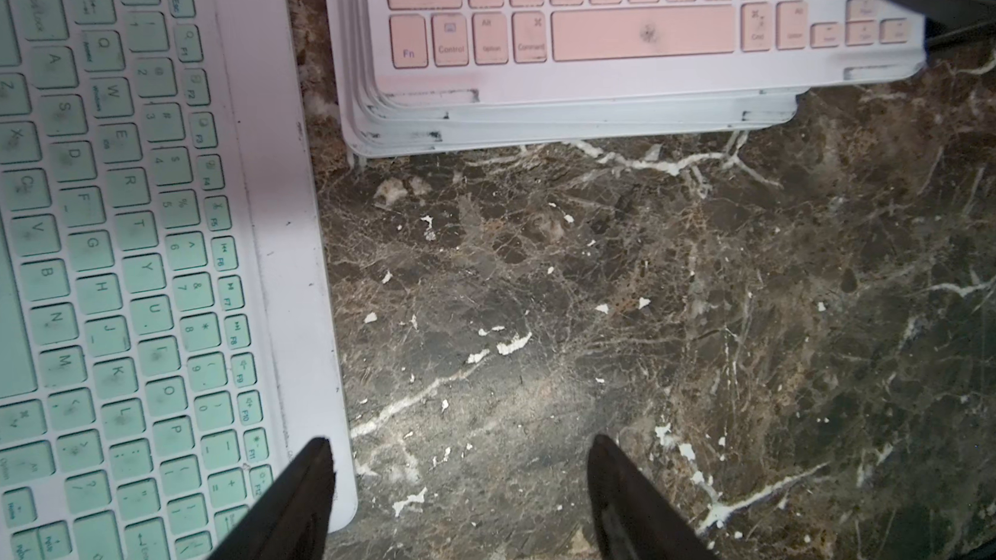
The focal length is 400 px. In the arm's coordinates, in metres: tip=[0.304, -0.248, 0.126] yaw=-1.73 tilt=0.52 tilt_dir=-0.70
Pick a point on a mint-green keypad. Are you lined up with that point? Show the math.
Mint-green keypad: pixel (42, 275)
Where the gripper would land: (395, 332)
Offset right in the image ≈ -0.141 m
Offset up in the image ≈ 0.032 m
Image right, in the arm's axes = (cos(yaw), sin(yaw)) = (cos(-1.73), sin(-1.73)) = (-0.159, -0.987)
Image up, in the arm's axes = (-sin(yaw), cos(yaw)) = (0.987, -0.159)
Move = offset right · image right + offset up · image up = -0.141 · (-0.159, -0.987) + 0.032 · (0.987, -0.159) = (0.054, 0.134) m
Target = tip + move = (0.304, -0.248) + (0.054, 0.134) = (0.358, -0.114) m
Length of the move = √(0.054² + 0.134²) = 0.144 m
Lined up (within 0.02 m)? 0.144 ≥ 0.02, so no
